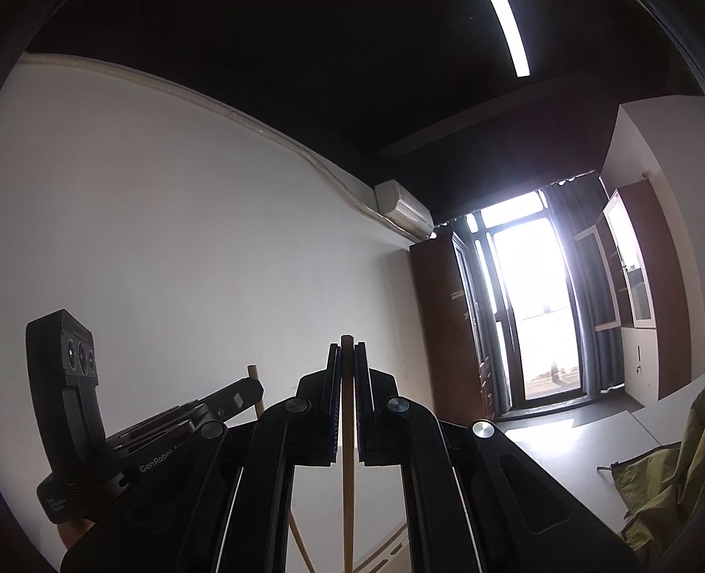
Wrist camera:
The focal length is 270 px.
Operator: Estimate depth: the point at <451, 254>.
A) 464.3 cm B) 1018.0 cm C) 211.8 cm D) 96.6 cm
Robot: C
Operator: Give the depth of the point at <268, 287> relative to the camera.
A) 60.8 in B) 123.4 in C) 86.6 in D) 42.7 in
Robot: D
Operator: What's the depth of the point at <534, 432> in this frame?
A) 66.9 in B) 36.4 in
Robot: A
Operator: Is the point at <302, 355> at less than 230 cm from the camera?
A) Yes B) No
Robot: A
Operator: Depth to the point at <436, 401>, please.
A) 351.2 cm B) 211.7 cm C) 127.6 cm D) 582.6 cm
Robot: B
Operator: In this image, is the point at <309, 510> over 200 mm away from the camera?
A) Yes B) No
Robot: A
